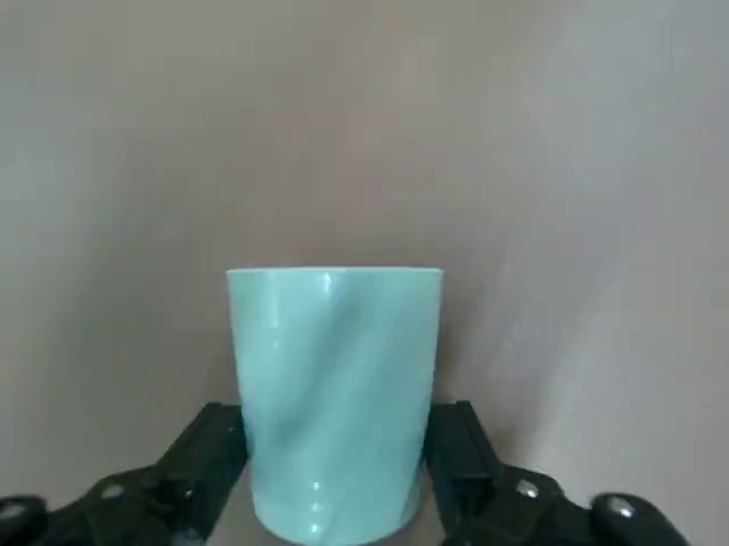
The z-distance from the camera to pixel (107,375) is 19.4 cm.
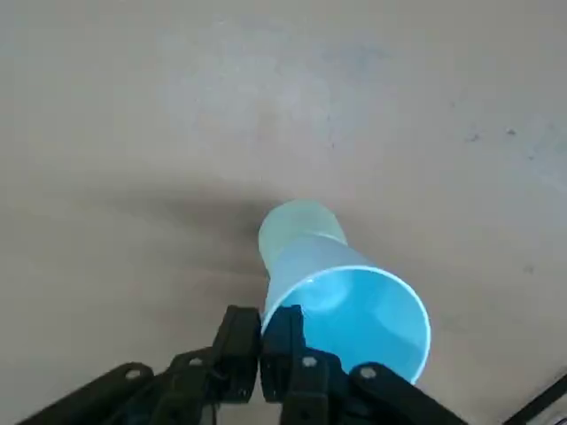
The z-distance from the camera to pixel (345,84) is 28.3 cm.
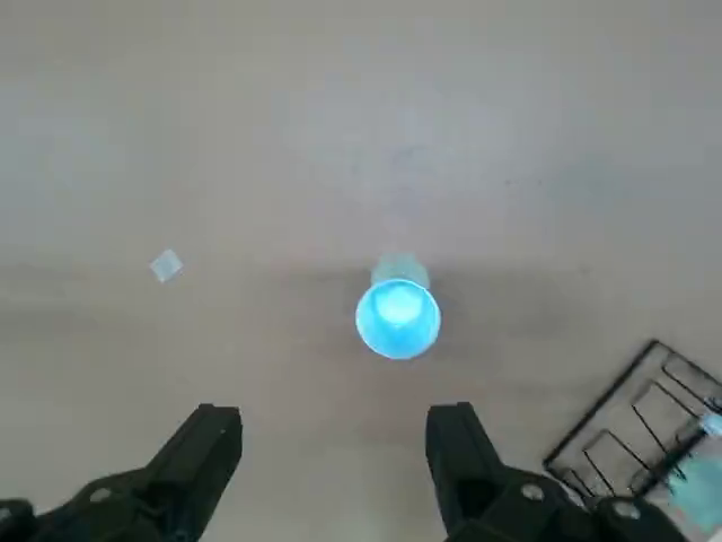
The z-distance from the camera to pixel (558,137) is 51.6 cm.
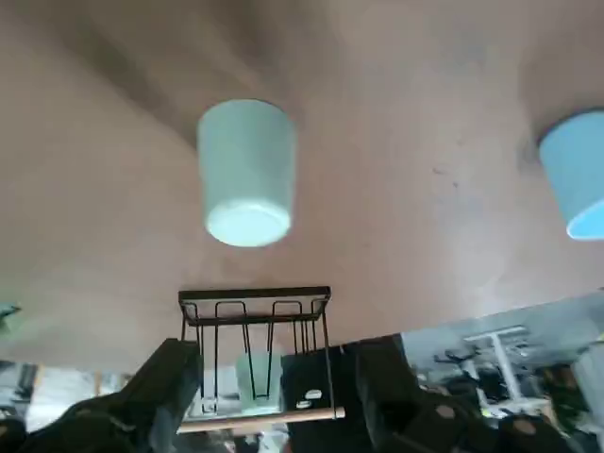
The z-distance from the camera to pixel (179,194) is 33.3 cm.
